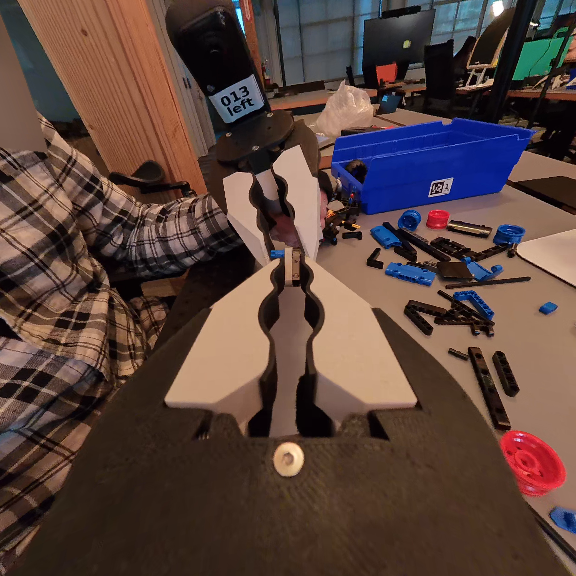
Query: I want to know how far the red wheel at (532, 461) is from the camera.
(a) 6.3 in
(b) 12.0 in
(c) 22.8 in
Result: a
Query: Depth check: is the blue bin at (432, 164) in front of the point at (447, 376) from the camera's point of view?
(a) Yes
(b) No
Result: b
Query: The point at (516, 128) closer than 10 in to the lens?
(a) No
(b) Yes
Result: a
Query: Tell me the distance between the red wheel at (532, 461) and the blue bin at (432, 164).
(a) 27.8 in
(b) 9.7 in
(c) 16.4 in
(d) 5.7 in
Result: c
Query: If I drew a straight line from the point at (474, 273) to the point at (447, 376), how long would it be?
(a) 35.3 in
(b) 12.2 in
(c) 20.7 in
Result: b
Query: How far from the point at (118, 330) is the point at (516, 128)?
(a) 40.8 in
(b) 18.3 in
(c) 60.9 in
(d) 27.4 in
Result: d
